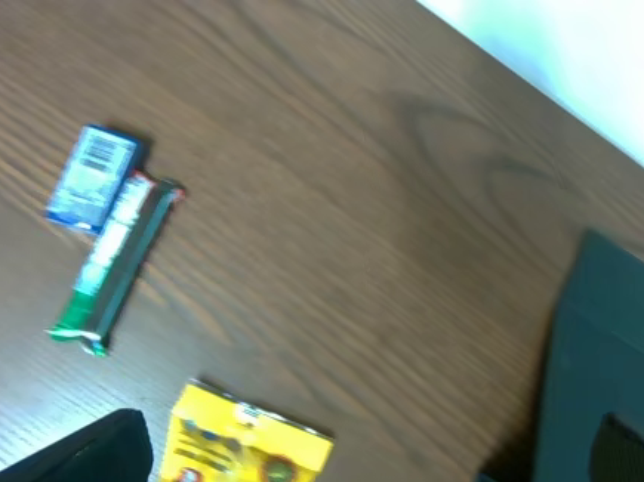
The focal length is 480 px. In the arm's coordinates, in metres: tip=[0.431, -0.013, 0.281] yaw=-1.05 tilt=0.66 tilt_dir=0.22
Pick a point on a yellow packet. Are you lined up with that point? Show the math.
Yellow packet: at (246, 457)
Going straight down, the gripper lands at: (280, 370)
Error right in the image ≈ -0.022 m
Error up in the image ≈ -0.060 m
Image right, in the arm's axes = (cos(yaw), sin(yaw)) = (cos(-1.05), sin(-1.05)) = (0.498, -0.867)
Image up, in the arm's axes = (-sin(yaw), cos(yaw)) = (0.867, 0.498)
Move = error right * image right + error up * image up = -0.022 * (0.498, -0.867) + (-0.060) * (0.867, 0.498) = (-0.063, -0.011) m
Goal = tip + move = (0.431, -0.013) + (-0.063, -0.011) = (0.368, -0.024) m
Length of the move = sqrt((-0.063)^2 + (-0.011)^2) = 0.064 m
Lined up (within 0.02 m)? 0.064 >= 0.02, so no
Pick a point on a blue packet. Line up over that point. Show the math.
Blue packet: at (107, 150)
Going straight down, the gripper lands at: (280, 370)
Error right in the image ≈ -0.133 m
Error up in the image ≈ 0.159 m
Image right, in the arm's axes = (cos(yaw), sin(yaw)) = (cos(-1.05), sin(-1.05)) = (0.498, -0.867)
Image up, in the arm's axes = (-sin(yaw), cos(yaw)) = (0.867, 0.498)
Move = error right * image right + error up * image up = -0.133 * (0.498, -0.867) + 0.159 * (0.867, 0.498) = (0.072, 0.194) m
Goal = tip + move = (0.431, -0.013) + (0.072, 0.194) = (0.503, 0.181) m
Length of the move = sqrt(0.072^2 + 0.194^2) = 0.207 m
Lined up before moving (within 0.02 m)? 0.207 >= 0.02, so no
